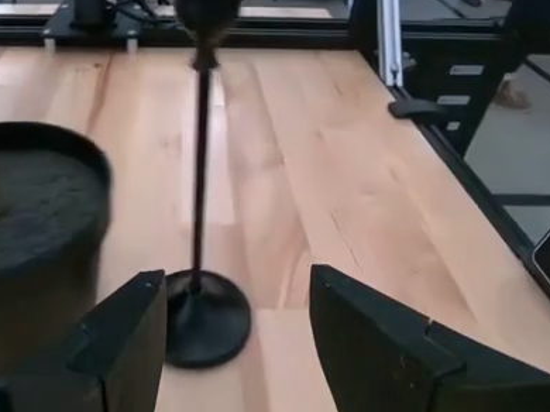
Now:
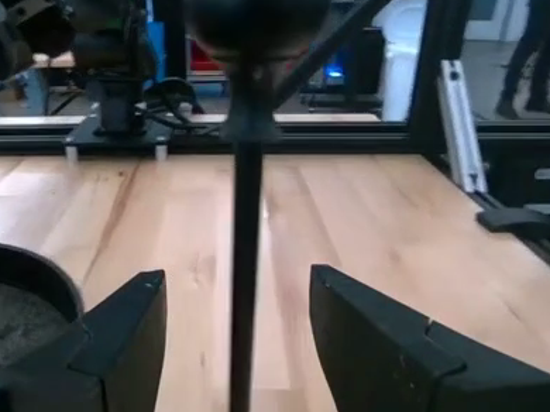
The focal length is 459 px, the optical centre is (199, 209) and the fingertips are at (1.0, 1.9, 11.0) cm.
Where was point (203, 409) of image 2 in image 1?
[174, 234]
